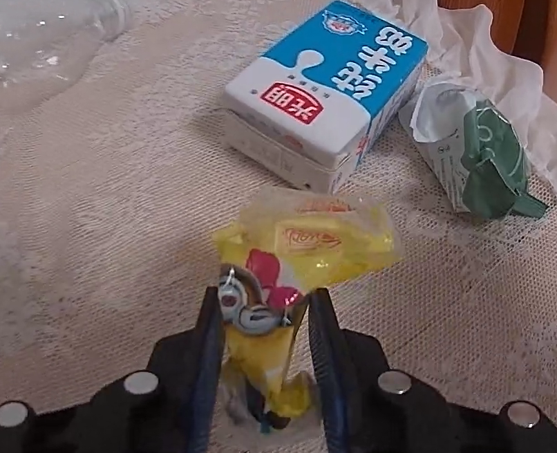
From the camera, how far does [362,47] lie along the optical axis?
0.203m

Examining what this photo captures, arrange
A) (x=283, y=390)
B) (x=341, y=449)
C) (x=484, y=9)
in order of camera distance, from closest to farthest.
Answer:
(x=341, y=449) → (x=283, y=390) → (x=484, y=9)

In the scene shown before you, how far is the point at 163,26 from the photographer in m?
0.271

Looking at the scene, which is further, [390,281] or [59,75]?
[59,75]

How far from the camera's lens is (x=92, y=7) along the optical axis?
0.812ft

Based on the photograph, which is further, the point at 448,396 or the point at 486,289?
the point at 486,289

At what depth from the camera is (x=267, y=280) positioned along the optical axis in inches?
4.07

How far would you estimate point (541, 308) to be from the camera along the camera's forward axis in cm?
18.0

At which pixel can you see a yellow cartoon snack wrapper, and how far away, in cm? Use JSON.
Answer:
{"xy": [307, 245], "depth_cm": 10.9}

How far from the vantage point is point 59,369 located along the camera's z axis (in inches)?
6.26

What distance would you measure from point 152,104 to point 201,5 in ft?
0.358

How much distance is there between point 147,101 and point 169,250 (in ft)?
0.325

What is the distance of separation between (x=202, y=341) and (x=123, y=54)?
0.231 meters

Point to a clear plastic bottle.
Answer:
[52, 44]

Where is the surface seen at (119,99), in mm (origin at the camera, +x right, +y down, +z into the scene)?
(-95, -75, 234)

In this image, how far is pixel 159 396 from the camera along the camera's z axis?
0.250 ft

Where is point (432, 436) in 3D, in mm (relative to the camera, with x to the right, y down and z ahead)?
(27, 37, 65)

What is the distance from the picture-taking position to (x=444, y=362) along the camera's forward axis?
0.168 meters

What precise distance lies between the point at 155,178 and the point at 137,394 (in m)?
0.149
